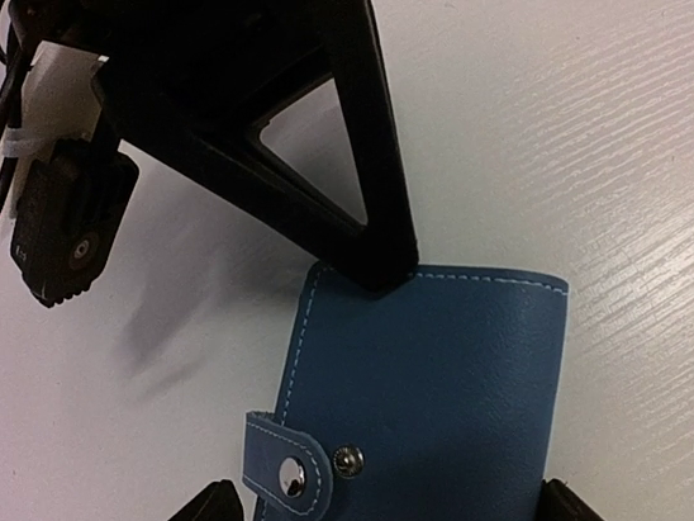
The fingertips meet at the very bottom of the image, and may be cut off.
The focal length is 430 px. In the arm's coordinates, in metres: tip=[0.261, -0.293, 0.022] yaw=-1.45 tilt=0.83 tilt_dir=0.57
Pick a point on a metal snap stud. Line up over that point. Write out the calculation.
Metal snap stud: at (291, 472)
Spot straight below the gripper: (385, 509)
Error right in the picture ≈ -0.021 m
Error up in the picture ≈ 0.009 m
Picture right, in the arm's axes = (cos(yaw), sin(yaw)) = (cos(-1.45), sin(-1.45)) = (0.121, -0.993)
Picture up, in the arm's axes = (-sin(yaw), cos(yaw)) = (0.993, 0.121)
Move = error right × picture right + error up × picture up = -0.021 × (0.121, -0.993) + 0.009 × (0.993, 0.121) = (0.006, 0.022) m
Goal = tip + move = (0.261, -0.293) + (0.006, 0.022) = (0.267, -0.271) m
Distance to move = √(0.006² + 0.022²) = 0.023 m
Lined up before moving (within 0.02 m)? 0.023 ≥ 0.02, so no
